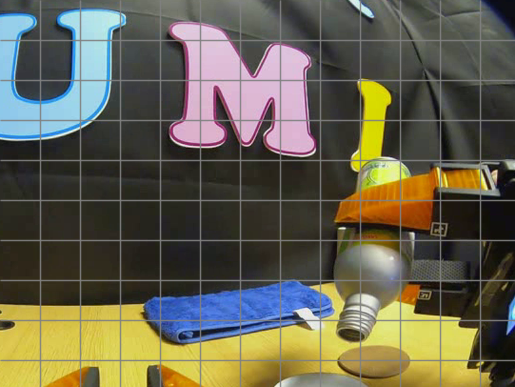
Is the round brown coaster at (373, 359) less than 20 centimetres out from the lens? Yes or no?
no
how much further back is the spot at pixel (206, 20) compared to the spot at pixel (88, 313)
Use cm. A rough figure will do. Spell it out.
twelve centimetres
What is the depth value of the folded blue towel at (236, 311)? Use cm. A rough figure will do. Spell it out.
fifty-one centimetres
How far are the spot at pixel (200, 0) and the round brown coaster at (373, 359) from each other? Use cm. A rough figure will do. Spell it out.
eighty-two centimetres
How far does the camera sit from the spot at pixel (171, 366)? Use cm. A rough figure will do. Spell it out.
thirty-one centimetres
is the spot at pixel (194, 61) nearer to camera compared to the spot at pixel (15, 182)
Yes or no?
no
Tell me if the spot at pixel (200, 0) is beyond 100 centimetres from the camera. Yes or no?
no
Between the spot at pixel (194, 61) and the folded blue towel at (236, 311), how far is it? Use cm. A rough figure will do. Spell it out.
fifty-five centimetres
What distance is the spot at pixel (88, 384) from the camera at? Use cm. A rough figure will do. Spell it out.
nine centimetres
